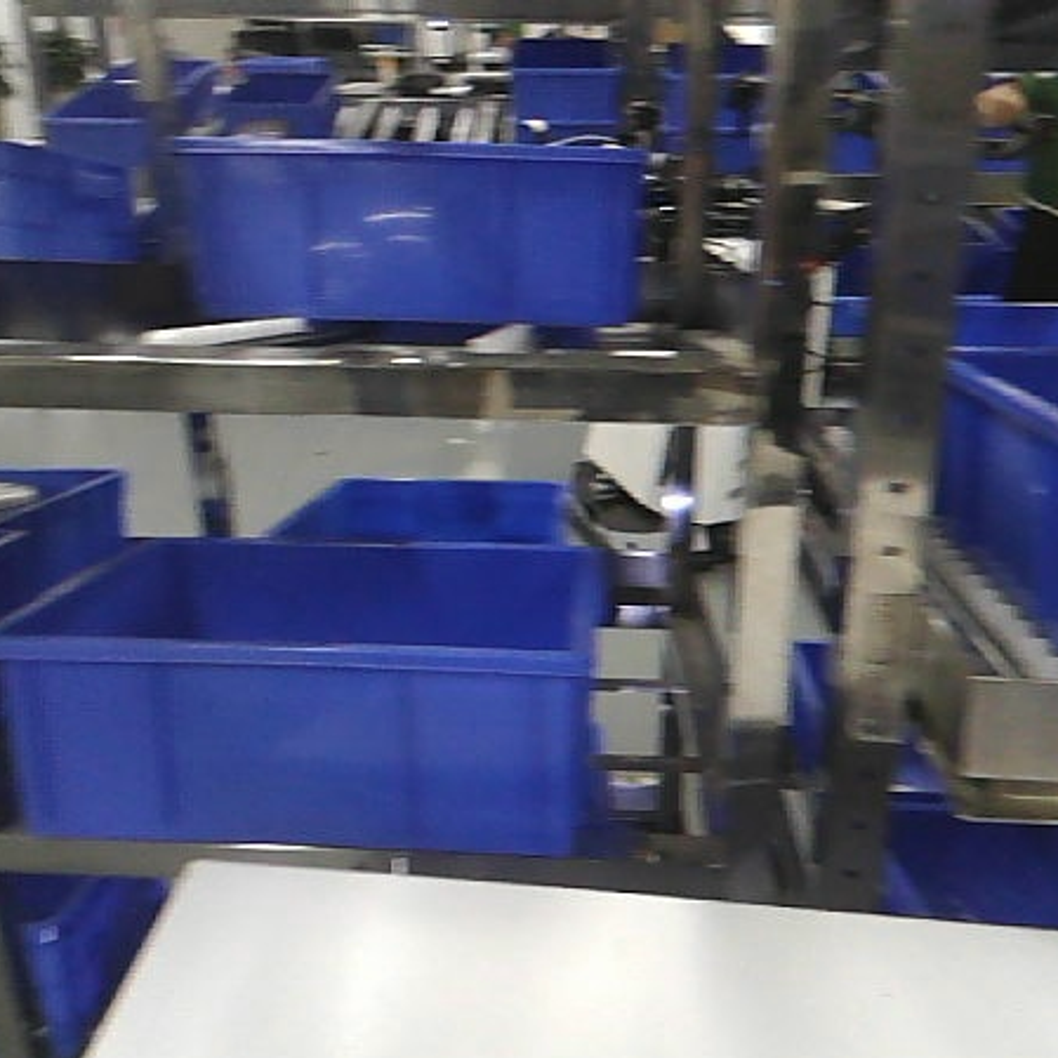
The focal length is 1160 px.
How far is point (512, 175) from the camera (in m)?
1.13
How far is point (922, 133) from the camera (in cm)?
72.7
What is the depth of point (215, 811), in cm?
91.7
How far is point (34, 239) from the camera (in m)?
1.25
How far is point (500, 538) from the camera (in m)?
1.63
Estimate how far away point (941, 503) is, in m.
1.03
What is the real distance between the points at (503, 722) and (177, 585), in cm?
48.5
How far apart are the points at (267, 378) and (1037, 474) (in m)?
0.54
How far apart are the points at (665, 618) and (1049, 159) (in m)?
2.07
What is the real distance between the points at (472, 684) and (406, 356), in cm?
25.0
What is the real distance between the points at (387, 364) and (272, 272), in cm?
43.7
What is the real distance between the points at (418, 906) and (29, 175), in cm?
91.5
